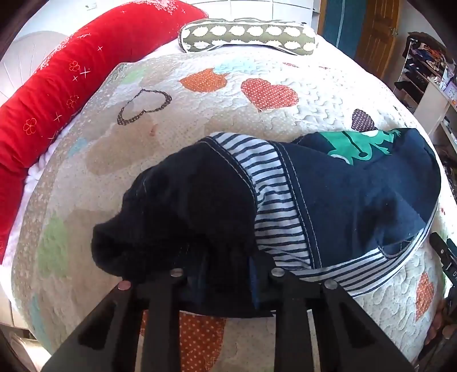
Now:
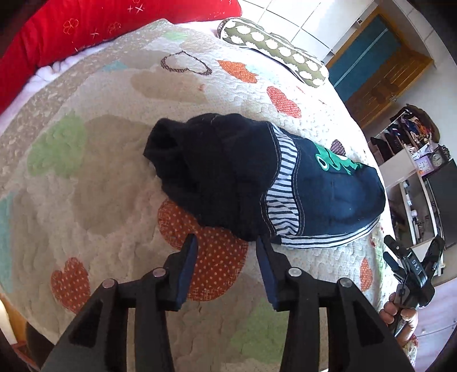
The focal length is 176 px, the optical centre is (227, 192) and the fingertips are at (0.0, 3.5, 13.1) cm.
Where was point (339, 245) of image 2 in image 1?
[384, 282]
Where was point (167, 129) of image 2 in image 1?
[104, 232]
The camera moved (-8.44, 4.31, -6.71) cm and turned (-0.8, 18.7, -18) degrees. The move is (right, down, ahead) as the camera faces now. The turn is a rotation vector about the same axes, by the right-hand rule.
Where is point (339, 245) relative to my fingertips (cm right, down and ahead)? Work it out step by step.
Match in image 1: (384, 282)
Lens distortion: too large to triangulate
Estimated depth ≈ 19.7 cm
Right of the camera ≈ 15.3 cm
Down from the camera ≈ 7.3 cm
Offset = (right, down, depth) - fingertips = (15.3, 7.3, 19.7) - (0.0, 3.5, 13.1) = (15.3, 3.8, 6.6) cm
Between the fingers? no
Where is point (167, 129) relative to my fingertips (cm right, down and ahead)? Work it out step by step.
Match in image 1: (104, 232)
Lens distortion: too large to triangulate
Estimated depth ≈ 14.2 cm
Right of the camera ≈ -5.2 cm
Down from the camera ≈ -5.6 cm
Offset = (right, down, depth) - fingertips = (-5.2, -5.6, 14.2) - (0.0, 3.5, 13.1) = (-5.2, -9.1, 1.1) cm
Between the fingers? no
